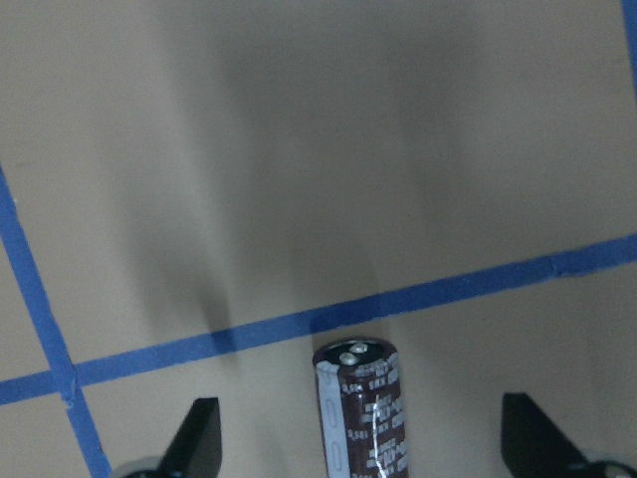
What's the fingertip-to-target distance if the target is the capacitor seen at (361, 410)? I'd put it at 9 millimetres.
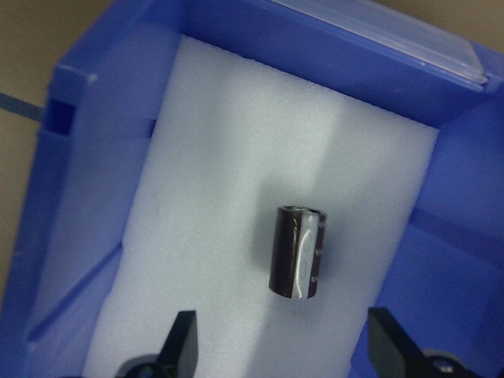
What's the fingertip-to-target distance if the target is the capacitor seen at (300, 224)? I'd put it at 85 millimetres.
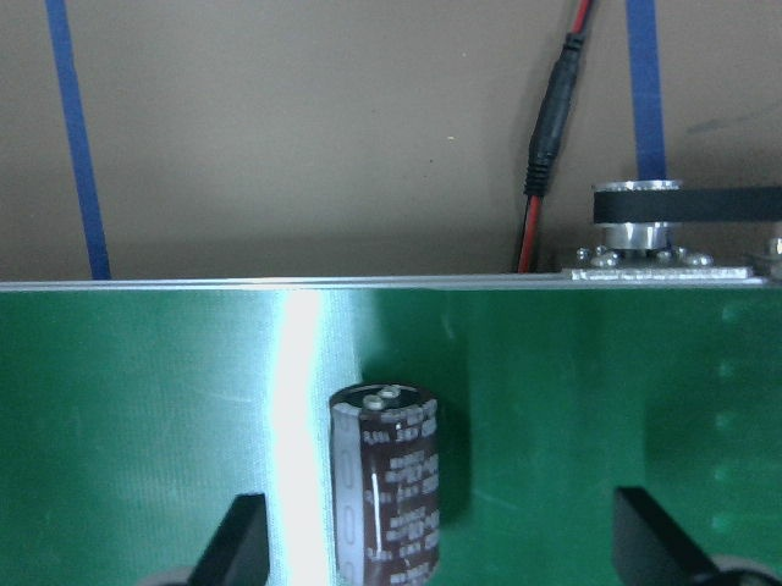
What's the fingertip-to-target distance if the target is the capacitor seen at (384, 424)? I'd put it at 30 millimetres.
